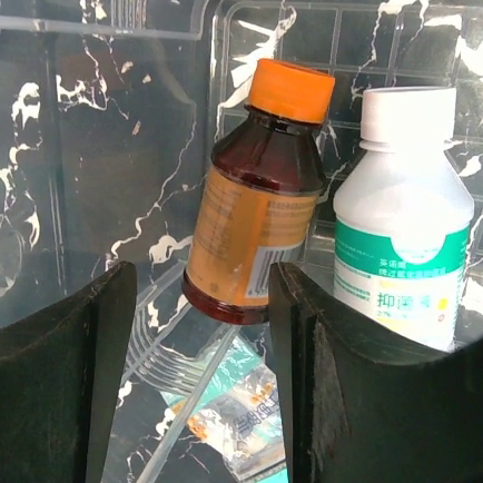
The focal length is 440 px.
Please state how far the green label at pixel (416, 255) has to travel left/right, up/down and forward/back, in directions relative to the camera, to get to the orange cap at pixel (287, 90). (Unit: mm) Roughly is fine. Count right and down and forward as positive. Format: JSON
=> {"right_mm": -41, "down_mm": -54, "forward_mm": 4}
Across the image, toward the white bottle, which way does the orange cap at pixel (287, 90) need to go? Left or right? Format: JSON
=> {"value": "right"}
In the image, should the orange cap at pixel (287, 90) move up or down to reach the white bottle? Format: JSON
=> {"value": "down"}
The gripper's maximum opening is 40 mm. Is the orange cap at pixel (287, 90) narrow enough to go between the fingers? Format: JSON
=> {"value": true}
